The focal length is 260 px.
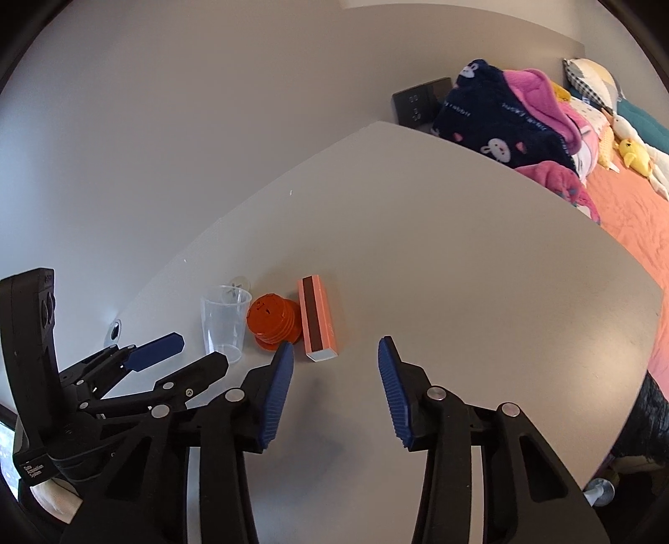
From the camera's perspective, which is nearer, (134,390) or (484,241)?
(484,241)

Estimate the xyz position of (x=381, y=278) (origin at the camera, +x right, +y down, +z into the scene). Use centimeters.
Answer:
(3.7, -0.3, 20.9)

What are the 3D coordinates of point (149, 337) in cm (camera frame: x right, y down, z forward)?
(-24.2, 7.2, 26.3)

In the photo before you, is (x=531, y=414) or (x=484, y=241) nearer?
(x=531, y=414)

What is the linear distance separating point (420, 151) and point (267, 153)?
0.211 m

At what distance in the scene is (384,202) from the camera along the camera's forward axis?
0.846ft

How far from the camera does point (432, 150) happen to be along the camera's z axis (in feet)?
0.945

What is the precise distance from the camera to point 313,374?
7.15 inches

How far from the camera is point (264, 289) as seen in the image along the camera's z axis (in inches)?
9.56

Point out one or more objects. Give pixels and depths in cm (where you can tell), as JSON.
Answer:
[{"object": "box", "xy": [318, 316], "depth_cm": 18.3}, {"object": "black bin bag", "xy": [644, 423]}, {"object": "coral bed", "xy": [627, 209]}, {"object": "cap", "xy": [274, 320], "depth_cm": 18.0}, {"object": "cup", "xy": [224, 322], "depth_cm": 17.9}]

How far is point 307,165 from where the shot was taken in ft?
1.155

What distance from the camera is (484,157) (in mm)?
252

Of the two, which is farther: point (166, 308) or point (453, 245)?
point (166, 308)

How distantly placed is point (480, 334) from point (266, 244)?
23.0 cm

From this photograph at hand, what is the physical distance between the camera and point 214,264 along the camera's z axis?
0.292 meters

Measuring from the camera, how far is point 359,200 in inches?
10.71

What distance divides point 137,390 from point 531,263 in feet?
1.429

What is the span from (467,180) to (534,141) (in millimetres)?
197
